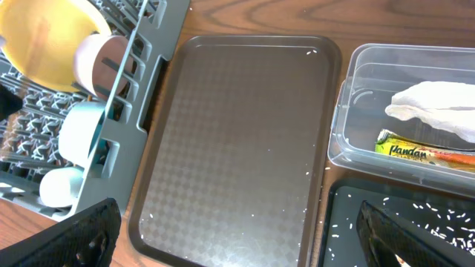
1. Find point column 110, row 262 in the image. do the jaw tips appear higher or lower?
Higher
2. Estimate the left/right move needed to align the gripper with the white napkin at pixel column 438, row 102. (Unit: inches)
Right by 9.9 inches
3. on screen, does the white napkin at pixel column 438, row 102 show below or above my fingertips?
Above
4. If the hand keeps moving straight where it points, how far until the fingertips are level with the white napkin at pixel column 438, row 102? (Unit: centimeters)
About 21.5 centimeters
